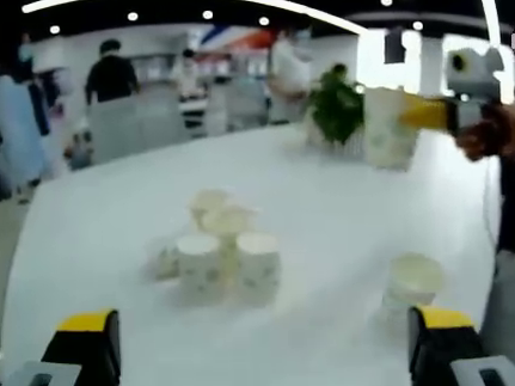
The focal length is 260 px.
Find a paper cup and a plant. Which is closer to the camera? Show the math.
Paper cup: at (259, 273), depth ≈ 28.7 cm
Plant: at (339, 105), depth ≈ 74.8 cm
Compare the depths: 28.7 < 74.8
Answer: paper cup
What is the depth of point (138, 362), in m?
0.22
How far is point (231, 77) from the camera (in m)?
4.87
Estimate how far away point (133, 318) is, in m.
0.28
